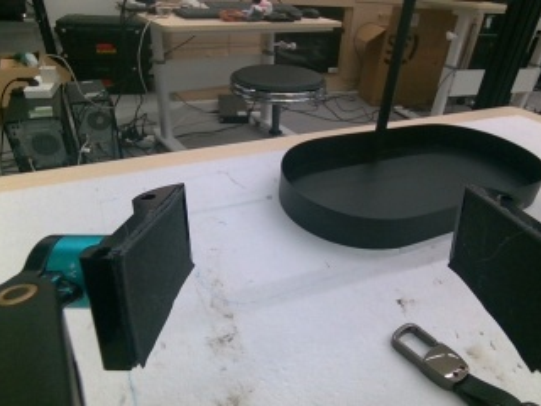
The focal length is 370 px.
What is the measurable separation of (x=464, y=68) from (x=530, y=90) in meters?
0.582

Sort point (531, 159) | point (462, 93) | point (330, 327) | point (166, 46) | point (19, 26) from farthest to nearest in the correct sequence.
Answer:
point (19, 26)
point (462, 93)
point (166, 46)
point (531, 159)
point (330, 327)

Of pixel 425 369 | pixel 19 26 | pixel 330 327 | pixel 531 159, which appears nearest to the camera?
pixel 425 369

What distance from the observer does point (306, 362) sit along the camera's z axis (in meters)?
0.204

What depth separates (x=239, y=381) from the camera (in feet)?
0.634

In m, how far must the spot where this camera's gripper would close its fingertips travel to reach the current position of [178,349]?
0.140

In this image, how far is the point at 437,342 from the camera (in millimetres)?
210

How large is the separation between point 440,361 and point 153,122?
2091mm

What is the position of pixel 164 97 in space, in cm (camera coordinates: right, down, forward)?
(-49.0, -49.3, 172.5)

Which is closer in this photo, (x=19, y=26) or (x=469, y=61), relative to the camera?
(x=469, y=61)

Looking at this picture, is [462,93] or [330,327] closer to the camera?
[330,327]

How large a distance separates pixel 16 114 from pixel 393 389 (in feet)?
4.785

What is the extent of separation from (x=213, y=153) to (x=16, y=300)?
37.8 centimetres

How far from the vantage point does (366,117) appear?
253.8 cm

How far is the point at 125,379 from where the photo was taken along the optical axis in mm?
193

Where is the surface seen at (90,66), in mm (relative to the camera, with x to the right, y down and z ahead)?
(-1163, -883, 2410)

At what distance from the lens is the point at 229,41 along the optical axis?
177.9 centimetres

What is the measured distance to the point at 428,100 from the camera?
2.655 metres

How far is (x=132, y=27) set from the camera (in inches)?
90.83

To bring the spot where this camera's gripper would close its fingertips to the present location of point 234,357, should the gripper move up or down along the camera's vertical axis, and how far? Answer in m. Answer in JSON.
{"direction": "down", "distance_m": 0.080}

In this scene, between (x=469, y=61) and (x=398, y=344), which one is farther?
(x=469, y=61)

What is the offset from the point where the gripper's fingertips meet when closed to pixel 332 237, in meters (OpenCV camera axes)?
(0.034, 0.021, 0.181)

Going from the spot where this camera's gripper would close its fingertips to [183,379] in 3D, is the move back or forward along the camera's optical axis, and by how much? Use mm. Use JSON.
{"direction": "forward", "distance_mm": 81}

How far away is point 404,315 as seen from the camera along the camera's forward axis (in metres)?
0.234

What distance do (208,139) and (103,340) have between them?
1976 mm

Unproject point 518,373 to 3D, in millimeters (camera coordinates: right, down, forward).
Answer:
(142, 97, 201)

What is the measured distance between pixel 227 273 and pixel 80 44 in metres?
2.594
